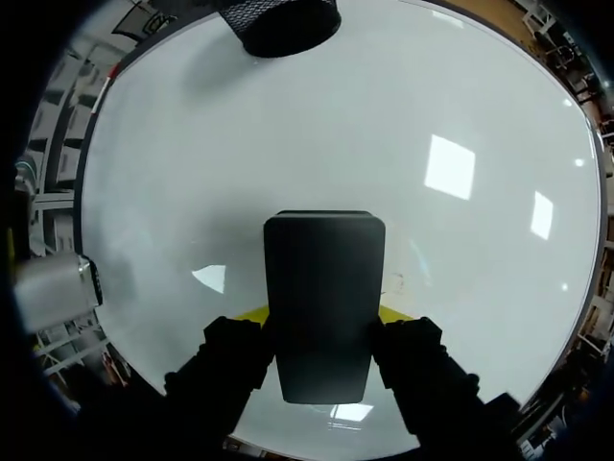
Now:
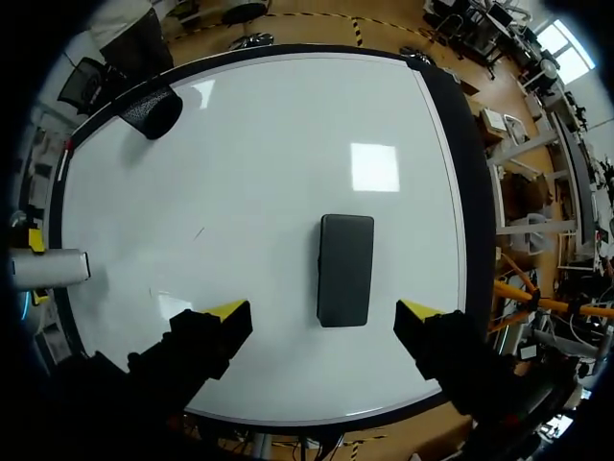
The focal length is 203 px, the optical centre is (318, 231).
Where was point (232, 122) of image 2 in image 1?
[462, 94]
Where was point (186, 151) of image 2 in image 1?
[362, 100]
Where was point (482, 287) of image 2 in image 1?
out of view
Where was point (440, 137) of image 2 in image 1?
out of view
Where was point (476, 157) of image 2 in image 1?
out of view
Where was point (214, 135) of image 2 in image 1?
[431, 99]
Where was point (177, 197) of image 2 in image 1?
[331, 201]
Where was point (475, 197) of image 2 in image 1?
out of view
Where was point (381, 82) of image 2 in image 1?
out of view
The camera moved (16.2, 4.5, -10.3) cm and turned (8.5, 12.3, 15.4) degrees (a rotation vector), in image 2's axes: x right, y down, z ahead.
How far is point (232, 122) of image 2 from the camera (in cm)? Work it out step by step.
In image 1: (462, 94)
Lens distortion: too large to triangulate
Depth by eye: about 22.0 cm
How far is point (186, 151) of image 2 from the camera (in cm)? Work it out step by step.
In image 1: (362, 100)
Lens distortion: too large to triangulate
Depth by eye: about 21.4 cm
